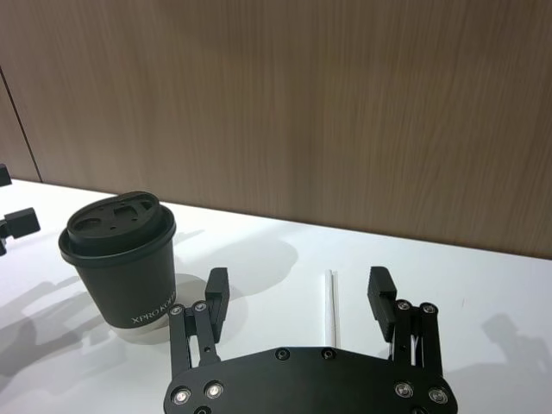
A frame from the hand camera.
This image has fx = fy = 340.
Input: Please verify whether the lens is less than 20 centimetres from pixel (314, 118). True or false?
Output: false
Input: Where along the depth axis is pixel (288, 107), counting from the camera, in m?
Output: 0.398 metres
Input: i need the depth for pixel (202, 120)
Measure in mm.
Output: 446 millimetres
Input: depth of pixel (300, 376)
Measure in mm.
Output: 104 millimetres
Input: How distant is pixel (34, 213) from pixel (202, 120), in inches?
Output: 9.5 inches
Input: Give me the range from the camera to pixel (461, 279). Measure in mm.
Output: 354 millimetres
